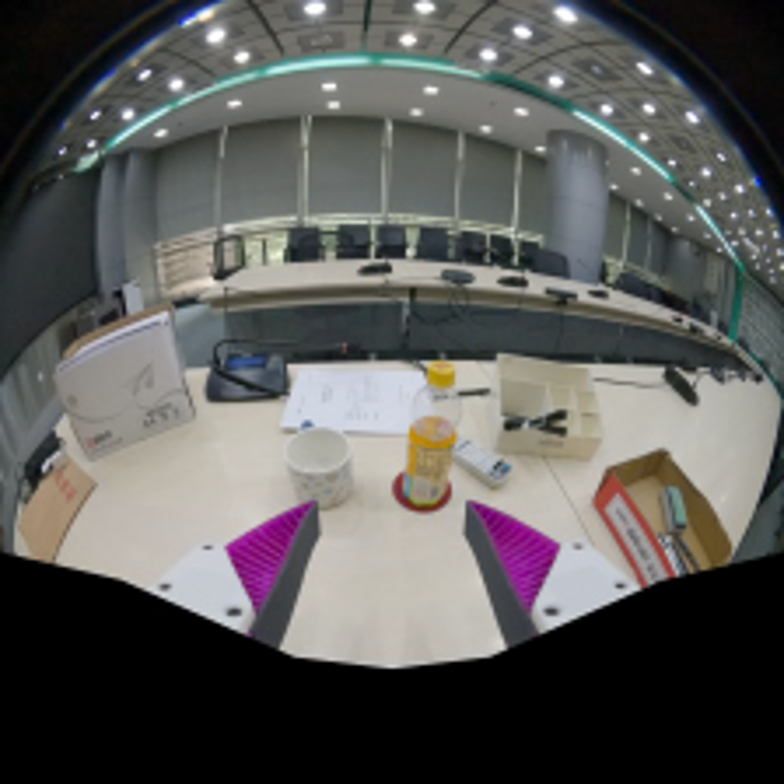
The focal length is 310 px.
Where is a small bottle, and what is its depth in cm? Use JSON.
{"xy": [435, 407], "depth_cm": 33.1}
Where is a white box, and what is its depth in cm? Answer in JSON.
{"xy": [526, 386], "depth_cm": 55.2}
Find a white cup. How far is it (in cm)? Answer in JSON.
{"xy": [316, 460], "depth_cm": 46.3}
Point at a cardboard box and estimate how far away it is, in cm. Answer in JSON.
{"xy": [628, 498], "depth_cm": 32.7}
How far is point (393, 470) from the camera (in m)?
0.48
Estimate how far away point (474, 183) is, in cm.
459.3
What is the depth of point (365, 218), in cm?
455.1
